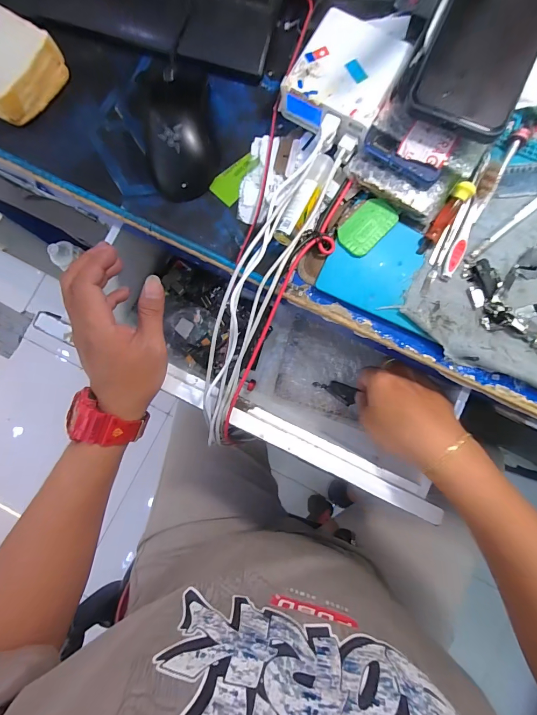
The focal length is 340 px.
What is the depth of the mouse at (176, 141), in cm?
31.7
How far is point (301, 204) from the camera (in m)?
0.300
